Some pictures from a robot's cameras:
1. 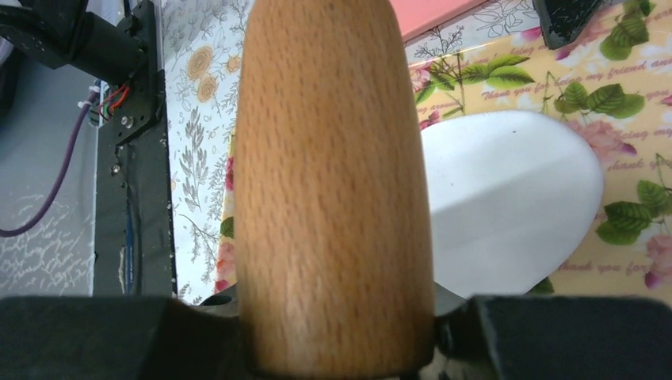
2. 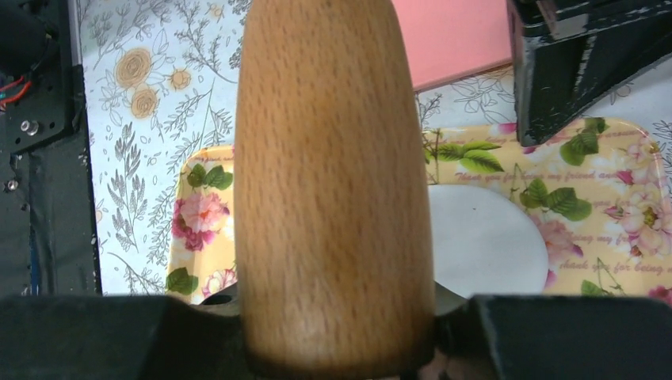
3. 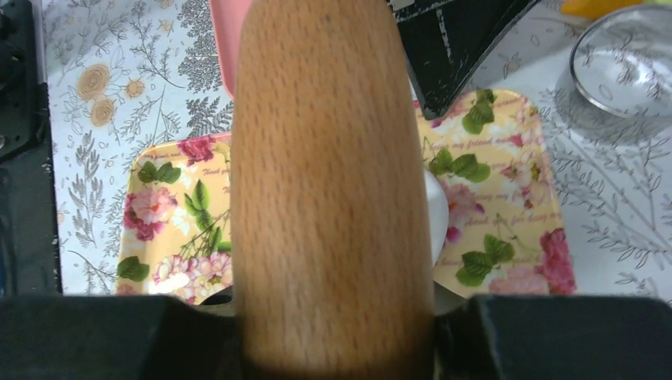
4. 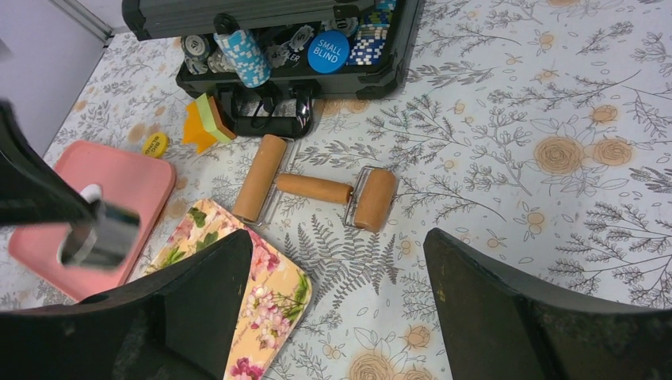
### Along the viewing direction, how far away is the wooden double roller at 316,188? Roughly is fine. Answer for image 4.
Close to 37 cm.

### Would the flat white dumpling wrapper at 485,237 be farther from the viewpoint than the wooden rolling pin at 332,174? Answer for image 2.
Yes

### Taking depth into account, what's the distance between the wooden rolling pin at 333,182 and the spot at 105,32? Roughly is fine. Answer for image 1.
About 44 cm apart.

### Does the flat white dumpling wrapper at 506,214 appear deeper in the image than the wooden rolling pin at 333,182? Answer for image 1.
Yes

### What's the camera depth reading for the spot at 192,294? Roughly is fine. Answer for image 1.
The depth is 29 cm.

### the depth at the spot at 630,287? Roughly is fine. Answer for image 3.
I'd say 18 cm.

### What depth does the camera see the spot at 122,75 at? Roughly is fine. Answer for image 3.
Roughly 32 cm.

